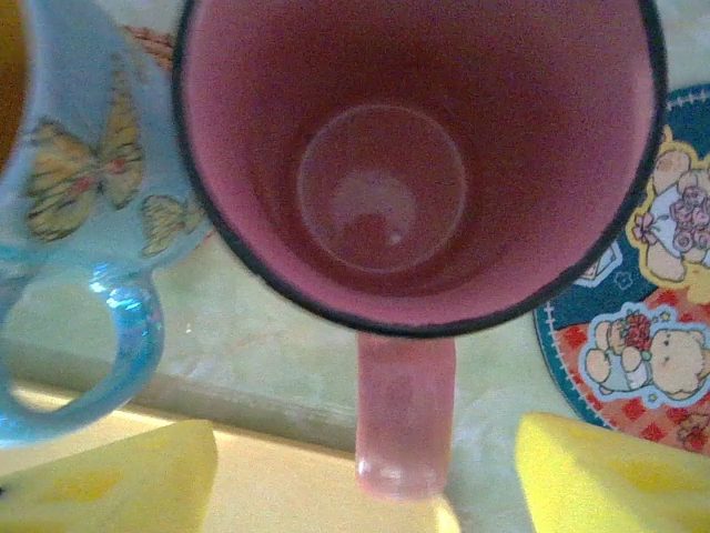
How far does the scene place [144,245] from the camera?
13.8 cm

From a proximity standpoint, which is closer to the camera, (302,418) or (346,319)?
(346,319)

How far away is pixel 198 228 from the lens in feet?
0.56

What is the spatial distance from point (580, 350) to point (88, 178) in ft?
0.66

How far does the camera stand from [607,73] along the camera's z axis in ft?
0.26

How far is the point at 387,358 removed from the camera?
8.1 centimetres

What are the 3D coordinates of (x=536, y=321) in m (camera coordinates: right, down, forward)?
(0.081, 0.025, 0.197)

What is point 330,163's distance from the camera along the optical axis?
0.19 m

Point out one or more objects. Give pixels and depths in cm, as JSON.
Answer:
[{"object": "bear coaster", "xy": [643, 344], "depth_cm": 19.7}, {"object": "pink cup", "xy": [383, 178], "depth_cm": 18.9}]

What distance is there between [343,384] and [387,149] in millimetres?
108

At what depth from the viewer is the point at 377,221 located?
190mm

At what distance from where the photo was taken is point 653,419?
19.7 cm

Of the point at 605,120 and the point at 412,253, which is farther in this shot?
the point at 412,253

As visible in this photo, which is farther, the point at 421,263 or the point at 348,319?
the point at 421,263

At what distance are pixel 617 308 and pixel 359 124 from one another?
14.3cm

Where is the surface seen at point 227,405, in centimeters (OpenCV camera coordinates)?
(-6.0, 6.4, 19.8)

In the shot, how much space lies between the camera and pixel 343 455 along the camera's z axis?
0.19m

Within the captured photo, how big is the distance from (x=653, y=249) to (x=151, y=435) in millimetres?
212
